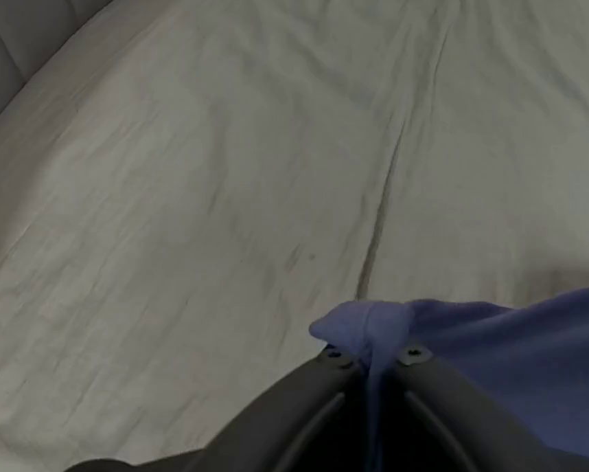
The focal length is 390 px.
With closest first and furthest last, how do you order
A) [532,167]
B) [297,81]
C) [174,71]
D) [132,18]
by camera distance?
[532,167]
[297,81]
[174,71]
[132,18]

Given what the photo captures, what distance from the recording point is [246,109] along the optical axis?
33.9 centimetres

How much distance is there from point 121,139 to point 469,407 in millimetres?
372

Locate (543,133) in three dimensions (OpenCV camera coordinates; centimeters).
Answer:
(19.8, -7.8, 26.0)

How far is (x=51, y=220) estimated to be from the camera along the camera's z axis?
321mm

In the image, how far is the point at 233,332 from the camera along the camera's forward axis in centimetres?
23.7

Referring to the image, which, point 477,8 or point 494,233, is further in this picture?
point 477,8

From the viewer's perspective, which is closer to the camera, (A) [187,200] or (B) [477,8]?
(A) [187,200]

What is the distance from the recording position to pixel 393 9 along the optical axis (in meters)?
0.390

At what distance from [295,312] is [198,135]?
186 mm

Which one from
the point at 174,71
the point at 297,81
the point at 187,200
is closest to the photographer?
the point at 187,200

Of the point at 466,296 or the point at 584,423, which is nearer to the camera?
the point at 584,423

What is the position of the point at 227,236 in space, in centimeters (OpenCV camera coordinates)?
(-4.7, 0.1, 27.3)

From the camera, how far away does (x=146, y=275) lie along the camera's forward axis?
0.271 metres

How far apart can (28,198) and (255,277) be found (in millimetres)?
269

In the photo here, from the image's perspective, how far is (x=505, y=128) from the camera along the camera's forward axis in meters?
0.271

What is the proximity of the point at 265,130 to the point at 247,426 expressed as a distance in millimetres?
277

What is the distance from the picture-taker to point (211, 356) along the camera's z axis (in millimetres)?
232

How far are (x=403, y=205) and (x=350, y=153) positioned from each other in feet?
0.205

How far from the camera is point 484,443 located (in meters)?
0.059

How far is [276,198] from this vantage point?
281 millimetres

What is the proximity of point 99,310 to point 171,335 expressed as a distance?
0.213ft

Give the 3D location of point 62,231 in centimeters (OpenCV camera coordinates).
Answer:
(-20.4, 0.4, 31.0)
